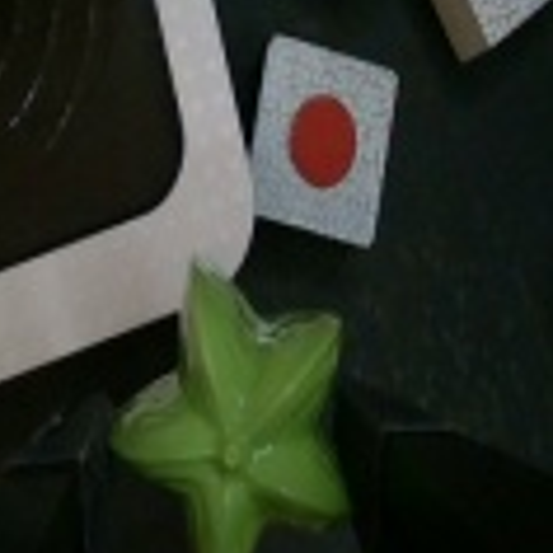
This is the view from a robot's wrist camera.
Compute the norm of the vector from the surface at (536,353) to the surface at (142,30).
Estimated: 13.6 cm.
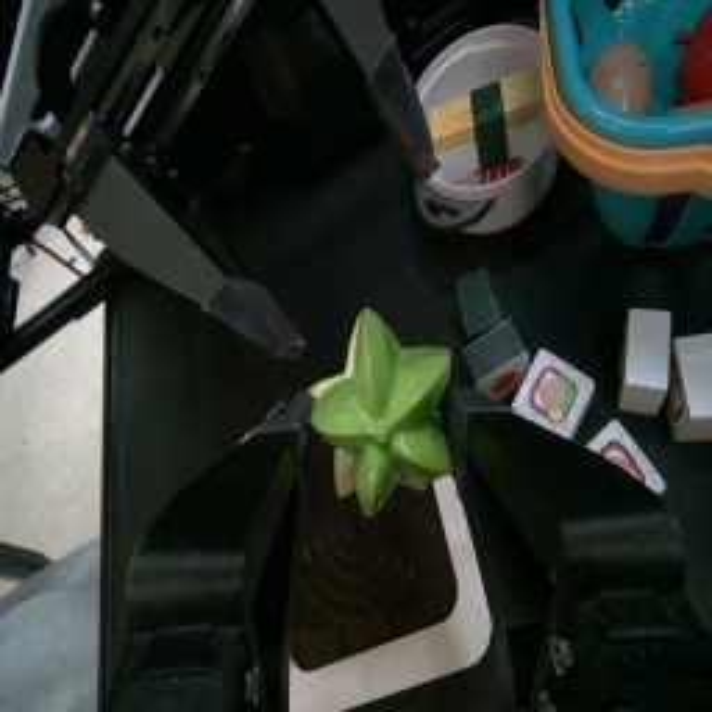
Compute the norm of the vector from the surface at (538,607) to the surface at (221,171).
Estimated: 44.7 cm.
